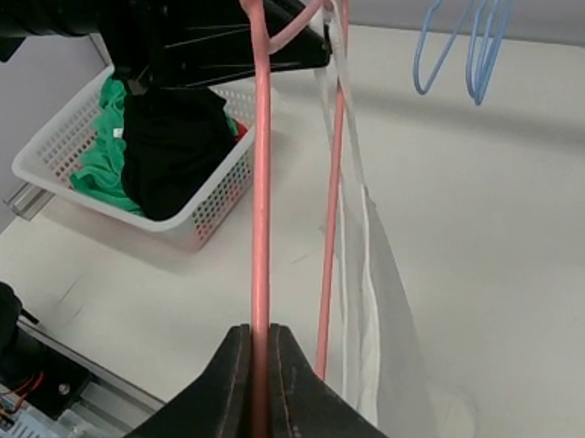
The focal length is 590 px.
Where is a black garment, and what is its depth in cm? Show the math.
Location: (177, 135)
Edges: (124, 154), (225, 154)
Size in the image = 225 - 124 = 101 px
True size: about 12.8 cm
Distance from the camera = focal length * true size / size in the image = 590 * 12.8 / 101 = 74.8 cm
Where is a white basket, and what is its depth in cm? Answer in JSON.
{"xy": [46, 162], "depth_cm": 89.5}
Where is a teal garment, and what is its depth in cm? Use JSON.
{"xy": [97, 180], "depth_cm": 78.6}
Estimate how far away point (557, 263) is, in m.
0.64
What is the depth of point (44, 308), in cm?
82.0
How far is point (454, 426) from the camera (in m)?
0.57
